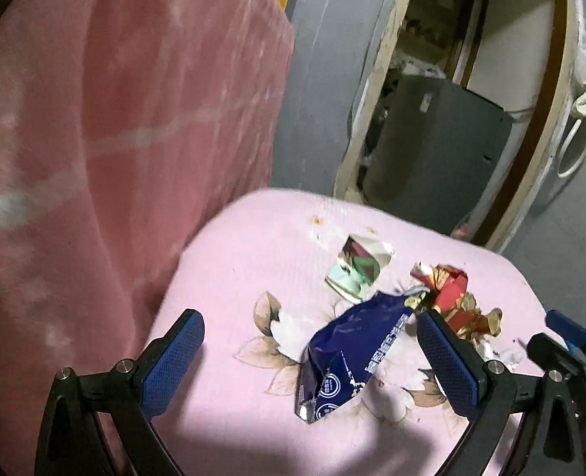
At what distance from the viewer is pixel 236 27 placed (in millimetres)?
142

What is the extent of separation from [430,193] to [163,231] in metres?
1.19

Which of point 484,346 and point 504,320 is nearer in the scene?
point 484,346

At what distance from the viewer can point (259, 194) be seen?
28.9 centimetres

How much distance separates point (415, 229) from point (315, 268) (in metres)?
0.19

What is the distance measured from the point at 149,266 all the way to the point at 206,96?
0.13 meters

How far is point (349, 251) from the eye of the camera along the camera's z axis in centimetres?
20.9

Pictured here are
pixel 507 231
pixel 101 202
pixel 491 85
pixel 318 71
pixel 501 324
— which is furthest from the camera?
pixel 491 85

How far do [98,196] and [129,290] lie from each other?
0.237 ft

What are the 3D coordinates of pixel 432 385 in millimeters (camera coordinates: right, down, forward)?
(88, 96, 125)

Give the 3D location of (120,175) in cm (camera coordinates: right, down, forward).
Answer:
(-7.9, -2.8, 9.4)

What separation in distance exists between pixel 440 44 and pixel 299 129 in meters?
1.73

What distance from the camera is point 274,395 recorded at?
11.2 centimetres

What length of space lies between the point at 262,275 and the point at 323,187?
575 millimetres

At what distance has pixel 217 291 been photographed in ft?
0.54

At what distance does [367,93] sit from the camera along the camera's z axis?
1.833ft

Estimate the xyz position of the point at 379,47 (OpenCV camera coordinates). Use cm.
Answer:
(20.9, -48.2, 47.9)

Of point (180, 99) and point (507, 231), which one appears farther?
point (507, 231)

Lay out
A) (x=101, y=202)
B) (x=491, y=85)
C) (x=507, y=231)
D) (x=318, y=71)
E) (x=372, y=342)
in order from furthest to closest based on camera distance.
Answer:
(x=491, y=85) → (x=507, y=231) → (x=318, y=71) → (x=372, y=342) → (x=101, y=202)

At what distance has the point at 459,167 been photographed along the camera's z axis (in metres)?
0.98

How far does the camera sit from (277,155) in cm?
66.3

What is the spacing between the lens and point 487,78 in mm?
1009
